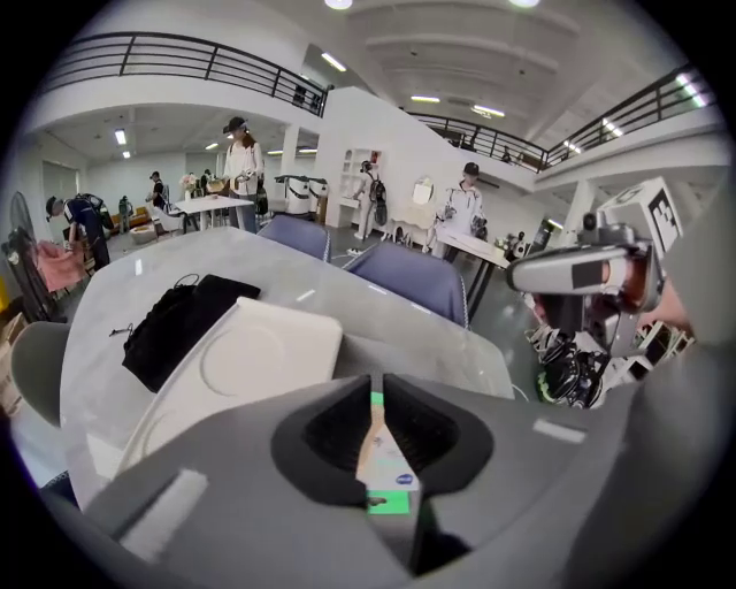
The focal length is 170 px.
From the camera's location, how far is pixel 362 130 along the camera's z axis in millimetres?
2856

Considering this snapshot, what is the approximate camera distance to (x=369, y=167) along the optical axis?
3.045 metres

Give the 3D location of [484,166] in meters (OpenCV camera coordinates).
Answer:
(2.784, -3.121, 3.277)

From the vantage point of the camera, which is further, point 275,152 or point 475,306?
point 275,152

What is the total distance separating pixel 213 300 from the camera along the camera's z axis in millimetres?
245

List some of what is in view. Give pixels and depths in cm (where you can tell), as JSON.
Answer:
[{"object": "small green-and-white package", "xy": [389, 467]}, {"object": "black fabric pouch", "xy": [185, 318]}, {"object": "white square lid", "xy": [248, 357], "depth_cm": 14.1}]

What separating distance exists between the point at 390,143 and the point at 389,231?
1.848 m

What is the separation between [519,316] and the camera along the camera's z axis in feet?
6.668

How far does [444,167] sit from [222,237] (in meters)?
3.779

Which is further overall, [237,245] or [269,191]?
[269,191]

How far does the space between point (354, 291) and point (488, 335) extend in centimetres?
174.6

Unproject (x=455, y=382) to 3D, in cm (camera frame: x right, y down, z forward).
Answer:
(13.3, 14.2, 24.1)

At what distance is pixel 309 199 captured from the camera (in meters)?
3.371

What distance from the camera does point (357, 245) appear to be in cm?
294.8

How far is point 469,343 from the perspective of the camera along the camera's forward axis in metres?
0.324

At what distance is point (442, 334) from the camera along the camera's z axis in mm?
335

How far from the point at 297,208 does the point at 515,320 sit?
4.257 metres

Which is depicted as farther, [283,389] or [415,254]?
[415,254]
